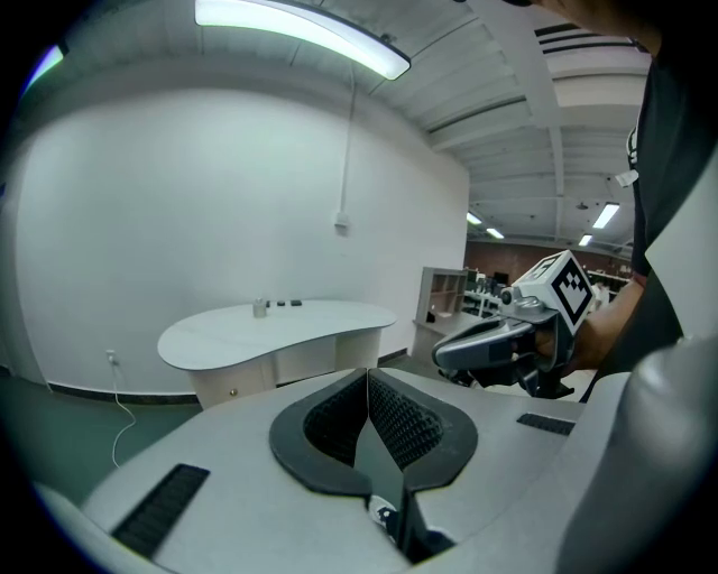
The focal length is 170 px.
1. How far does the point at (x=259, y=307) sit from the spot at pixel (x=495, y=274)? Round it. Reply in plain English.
The Euclidean distance from the spot at pixel (x=495, y=274) to the point at (x=259, y=307) measures 637 cm.
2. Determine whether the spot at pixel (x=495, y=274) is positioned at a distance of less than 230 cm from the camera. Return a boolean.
False
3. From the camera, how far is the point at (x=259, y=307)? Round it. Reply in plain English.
Relative to the camera, the point at (x=259, y=307) sits at a depth of 77 cm.
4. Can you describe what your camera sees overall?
A wide fisheye view shows an indoor room with pale walls, a green floor and long ceiling lights. A white table with rounded edges stands by the wall with a few small items on it, and dark textured gripper jaws are in the foreground. On the right, a person in dark clothing holds a device with a black-and-white marker cube on it.
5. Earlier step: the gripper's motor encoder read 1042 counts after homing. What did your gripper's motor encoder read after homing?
1042 counts
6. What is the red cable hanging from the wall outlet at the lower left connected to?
The cable is white, and its other end isn't clear.
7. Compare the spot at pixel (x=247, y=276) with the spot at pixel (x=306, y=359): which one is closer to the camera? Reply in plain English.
Comparing the spot at pixel (x=247, y=276) and the spot at pixel (x=306, y=359), the smaller distance from the camera belongs to the spot at pixel (x=247, y=276).
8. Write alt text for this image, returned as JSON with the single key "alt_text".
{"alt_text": "Fisheye view over dark gripper jaws toward a white curved table against a pale wall, with a person holding a marker-topped device at right."}
